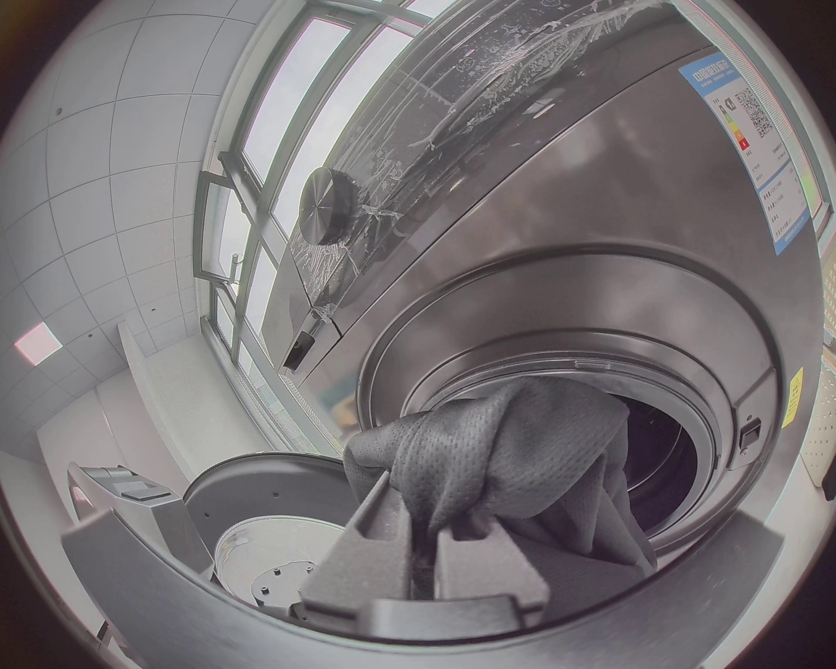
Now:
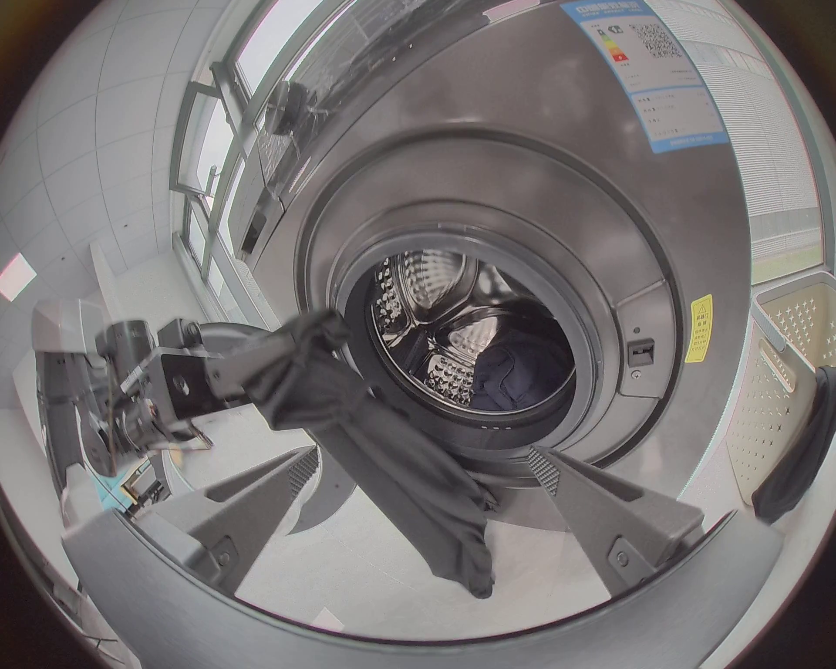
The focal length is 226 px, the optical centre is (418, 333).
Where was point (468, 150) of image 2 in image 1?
[610, 271]
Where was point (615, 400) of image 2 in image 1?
[724, 475]
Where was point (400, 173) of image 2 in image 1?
[515, 299]
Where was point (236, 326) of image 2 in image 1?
[291, 458]
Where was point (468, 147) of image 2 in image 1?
[611, 268]
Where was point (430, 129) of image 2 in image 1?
[562, 244]
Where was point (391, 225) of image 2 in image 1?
[500, 359]
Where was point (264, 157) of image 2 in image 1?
[304, 268]
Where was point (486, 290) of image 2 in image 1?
hidden
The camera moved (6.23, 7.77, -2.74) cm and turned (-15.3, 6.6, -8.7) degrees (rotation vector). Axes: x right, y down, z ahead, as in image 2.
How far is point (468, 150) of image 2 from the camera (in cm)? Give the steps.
Same point in image 1: (610, 271)
Lens distortion: too large to triangulate
Estimated depth: about 12.3 cm
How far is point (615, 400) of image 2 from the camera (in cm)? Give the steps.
Same point in image 1: (724, 475)
Lens distortion: too large to triangulate
Estimated depth: about 16.1 cm
